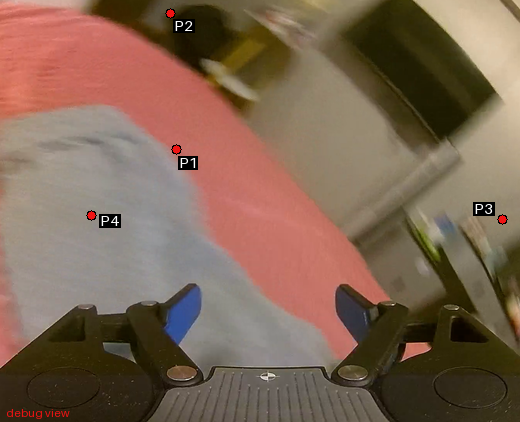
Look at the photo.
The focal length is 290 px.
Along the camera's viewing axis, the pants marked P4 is 20.4 centimeters out.
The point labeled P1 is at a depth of 36.9 centimeters.
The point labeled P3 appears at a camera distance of 133.6 centimeters.
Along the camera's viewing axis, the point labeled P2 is 211.5 centimeters out.
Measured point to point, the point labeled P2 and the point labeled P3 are 310.5 centimeters apart.
